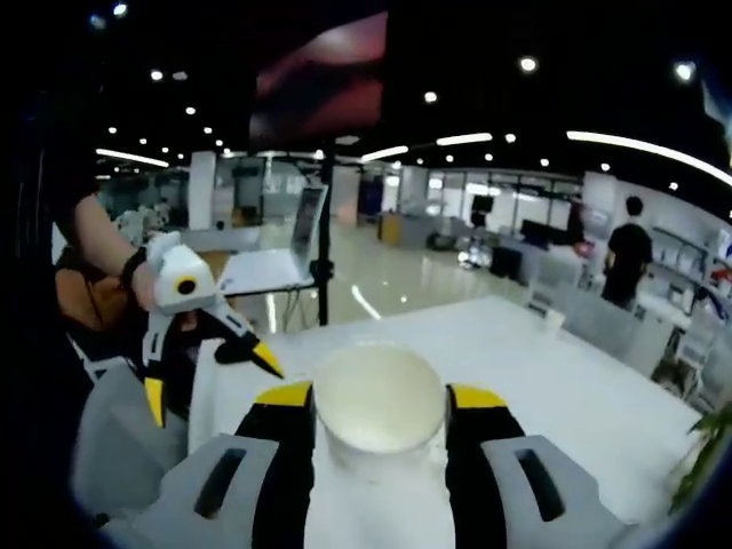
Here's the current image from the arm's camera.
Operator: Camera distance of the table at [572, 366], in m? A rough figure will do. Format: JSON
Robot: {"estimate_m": 0.54}
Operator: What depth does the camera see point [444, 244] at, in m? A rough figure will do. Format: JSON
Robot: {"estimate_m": 5.02}
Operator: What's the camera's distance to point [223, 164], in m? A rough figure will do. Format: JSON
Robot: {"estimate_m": 4.28}
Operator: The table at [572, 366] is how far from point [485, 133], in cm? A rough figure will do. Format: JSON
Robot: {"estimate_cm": 429}
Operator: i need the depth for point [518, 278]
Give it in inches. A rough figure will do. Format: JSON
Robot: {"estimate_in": 149}
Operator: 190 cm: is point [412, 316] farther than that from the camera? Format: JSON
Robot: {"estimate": false}
